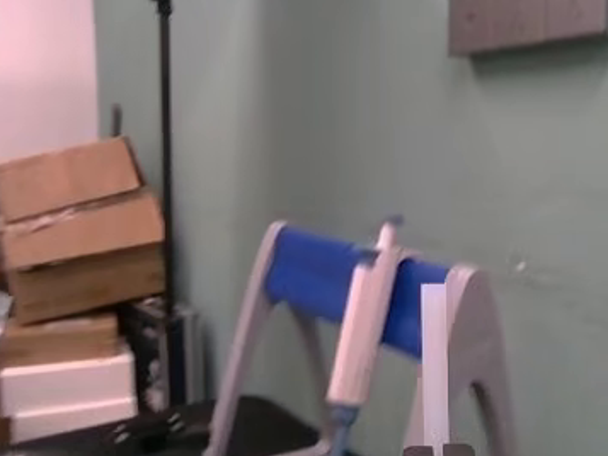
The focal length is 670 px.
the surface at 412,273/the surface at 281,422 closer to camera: The surface at 412,273
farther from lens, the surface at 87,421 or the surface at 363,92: The surface at 87,421
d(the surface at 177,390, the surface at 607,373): 96.6cm
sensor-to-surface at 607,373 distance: 76.8cm
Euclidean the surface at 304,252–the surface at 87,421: 133.5cm
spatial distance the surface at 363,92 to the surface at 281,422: 57.3cm
